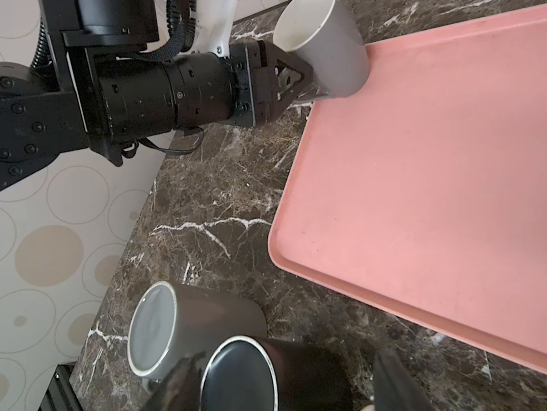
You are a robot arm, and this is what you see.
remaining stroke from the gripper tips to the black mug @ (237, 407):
82 millimeters
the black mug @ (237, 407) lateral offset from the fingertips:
left by 32 millimeters
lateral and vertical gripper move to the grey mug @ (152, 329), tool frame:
left by 116 millimeters, down by 157 millimeters
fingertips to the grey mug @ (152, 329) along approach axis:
150 millimeters
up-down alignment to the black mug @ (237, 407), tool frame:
down by 151 millimeters
